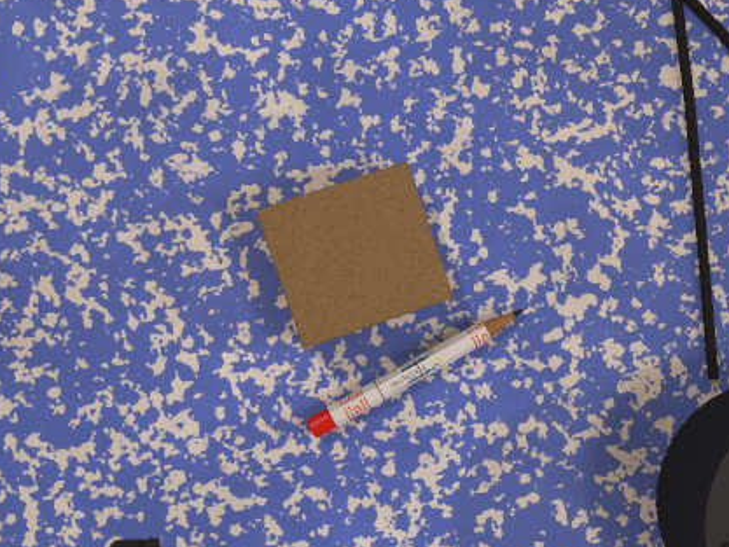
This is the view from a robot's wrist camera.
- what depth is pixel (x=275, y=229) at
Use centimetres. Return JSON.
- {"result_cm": 31.8}
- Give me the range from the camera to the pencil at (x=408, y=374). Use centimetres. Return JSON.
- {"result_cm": 33.3}
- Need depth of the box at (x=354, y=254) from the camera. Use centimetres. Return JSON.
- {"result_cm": 31.8}
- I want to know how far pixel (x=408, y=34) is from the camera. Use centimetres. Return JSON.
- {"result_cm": 35.2}
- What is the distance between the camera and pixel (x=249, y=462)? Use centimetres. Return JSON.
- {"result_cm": 33.8}
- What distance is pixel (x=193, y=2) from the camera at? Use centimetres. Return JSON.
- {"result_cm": 35.0}
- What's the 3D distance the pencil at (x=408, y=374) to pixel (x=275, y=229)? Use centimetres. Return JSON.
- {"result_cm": 8.4}
